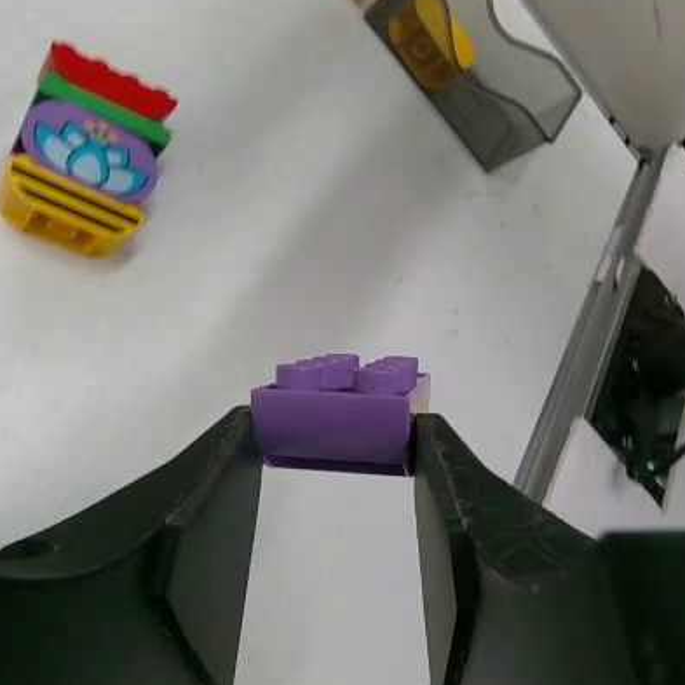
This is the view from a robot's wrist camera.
[request] Find the true width of the purple lego near (333, 413).
A) 3.2 cm B) 2.0 cm
[reply] A)
[request] please estimate depth for the purple lego near (333, 413)
A) 22.0 cm B) 8.2 cm C) 13.4 cm D) 5.0 cm
[reply] C)
